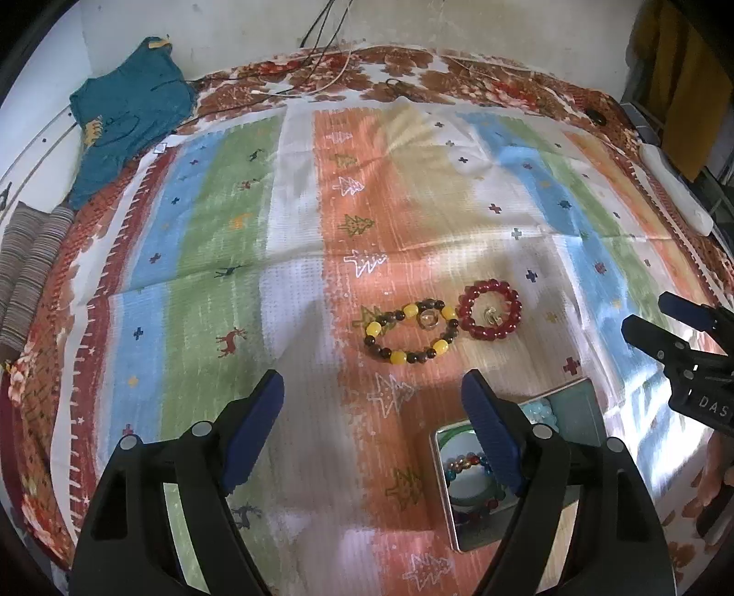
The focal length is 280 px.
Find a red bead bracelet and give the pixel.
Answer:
(491, 310)

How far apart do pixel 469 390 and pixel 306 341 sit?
0.166 m

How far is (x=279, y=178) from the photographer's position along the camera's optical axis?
1.166 ft

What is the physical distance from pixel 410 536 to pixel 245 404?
7.22 inches

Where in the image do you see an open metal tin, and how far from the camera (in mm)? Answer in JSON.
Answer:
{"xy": [443, 486], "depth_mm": 140}

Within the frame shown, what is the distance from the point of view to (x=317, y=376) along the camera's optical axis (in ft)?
0.746

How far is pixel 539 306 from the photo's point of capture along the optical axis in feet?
0.899

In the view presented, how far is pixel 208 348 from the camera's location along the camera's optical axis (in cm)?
23.6

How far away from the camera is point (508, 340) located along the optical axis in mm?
258

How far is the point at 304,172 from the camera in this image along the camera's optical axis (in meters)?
0.361

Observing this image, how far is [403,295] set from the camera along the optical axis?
0.277 m

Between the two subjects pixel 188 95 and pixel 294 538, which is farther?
pixel 188 95

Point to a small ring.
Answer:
(429,317)

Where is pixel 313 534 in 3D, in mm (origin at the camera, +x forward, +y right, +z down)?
(159, -45, 179)

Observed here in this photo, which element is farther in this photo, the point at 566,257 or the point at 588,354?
the point at 566,257

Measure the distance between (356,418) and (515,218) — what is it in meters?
0.316

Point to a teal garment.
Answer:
(124, 115)

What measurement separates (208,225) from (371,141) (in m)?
0.285

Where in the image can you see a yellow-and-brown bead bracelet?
[411, 335]

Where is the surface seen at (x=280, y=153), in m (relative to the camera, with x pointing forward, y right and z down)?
(0.386, -0.145, -0.235)

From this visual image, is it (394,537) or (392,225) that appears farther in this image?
(392,225)

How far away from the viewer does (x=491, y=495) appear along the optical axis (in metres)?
0.181
